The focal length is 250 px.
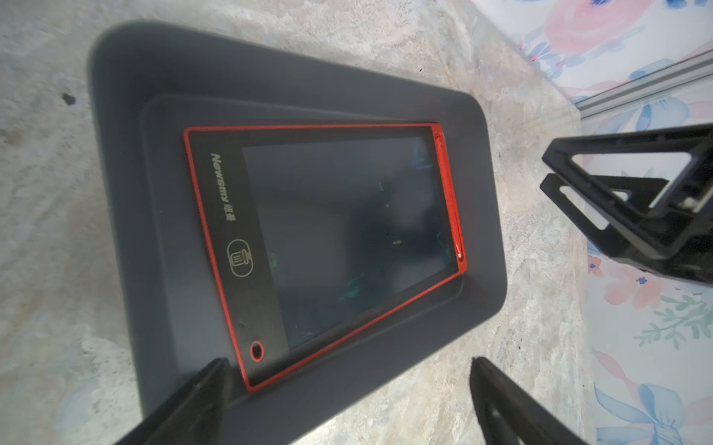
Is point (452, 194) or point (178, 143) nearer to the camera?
point (178, 143)

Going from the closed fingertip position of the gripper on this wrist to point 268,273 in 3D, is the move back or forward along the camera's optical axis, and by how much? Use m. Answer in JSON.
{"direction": "forward", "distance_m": 0.063}

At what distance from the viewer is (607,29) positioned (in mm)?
367

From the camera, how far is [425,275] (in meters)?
0.230

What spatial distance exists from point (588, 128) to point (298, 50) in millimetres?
639

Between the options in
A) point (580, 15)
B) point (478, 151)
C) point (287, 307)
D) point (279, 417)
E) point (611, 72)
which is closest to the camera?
point (279, 417)

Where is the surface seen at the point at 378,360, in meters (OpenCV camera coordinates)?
(0.019, 0.087, 0.174)

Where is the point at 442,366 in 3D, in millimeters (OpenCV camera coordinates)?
(89, 127, 242)

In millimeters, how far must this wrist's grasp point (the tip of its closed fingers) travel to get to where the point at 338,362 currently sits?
85

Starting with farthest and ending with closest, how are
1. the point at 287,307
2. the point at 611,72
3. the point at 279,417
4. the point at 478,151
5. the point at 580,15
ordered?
the point at 611,72, the point at 580,15, the point at 478,151, the point at 287,307, the point at 279,417

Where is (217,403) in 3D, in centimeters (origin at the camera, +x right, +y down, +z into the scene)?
(-4.5, 5.6, 8.4)

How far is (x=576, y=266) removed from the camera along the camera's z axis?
43.7cm

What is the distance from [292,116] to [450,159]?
162mm

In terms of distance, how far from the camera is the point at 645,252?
0.146 metres

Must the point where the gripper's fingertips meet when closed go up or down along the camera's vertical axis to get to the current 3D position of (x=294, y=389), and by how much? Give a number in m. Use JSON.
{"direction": "down", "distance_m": 0.043}

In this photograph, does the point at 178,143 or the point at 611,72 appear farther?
the point at 611,72

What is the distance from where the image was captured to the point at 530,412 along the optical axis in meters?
0.066

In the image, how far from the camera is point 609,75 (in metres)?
0.446

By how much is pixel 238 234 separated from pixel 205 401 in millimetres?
88

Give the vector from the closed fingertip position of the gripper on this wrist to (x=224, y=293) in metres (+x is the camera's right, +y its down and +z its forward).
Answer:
(-0.073, -0.015, 0.046)

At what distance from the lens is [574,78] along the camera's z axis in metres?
0.454

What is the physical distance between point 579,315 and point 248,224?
55.6 centimetres

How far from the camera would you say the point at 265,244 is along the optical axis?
0.158 meters

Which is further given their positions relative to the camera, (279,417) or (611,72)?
(611,72)

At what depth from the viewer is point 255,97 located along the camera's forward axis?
15.0 centimetres

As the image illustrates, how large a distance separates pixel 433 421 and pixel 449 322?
9.5 cm

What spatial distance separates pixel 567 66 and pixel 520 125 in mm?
191
